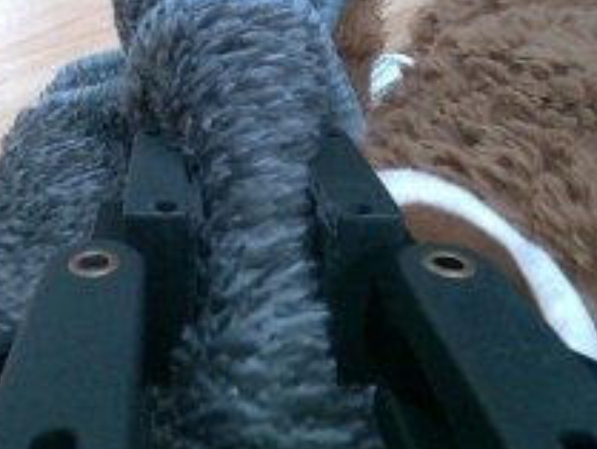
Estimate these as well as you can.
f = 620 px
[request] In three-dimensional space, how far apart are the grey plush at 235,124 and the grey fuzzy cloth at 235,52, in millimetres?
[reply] 12 millimetres
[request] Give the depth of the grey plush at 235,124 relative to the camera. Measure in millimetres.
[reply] 96 millimetres
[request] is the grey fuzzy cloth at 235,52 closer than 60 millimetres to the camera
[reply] No
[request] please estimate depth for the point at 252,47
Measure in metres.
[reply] 0.099 metres
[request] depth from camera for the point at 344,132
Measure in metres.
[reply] 0.110 metres
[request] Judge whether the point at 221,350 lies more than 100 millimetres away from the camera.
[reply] No
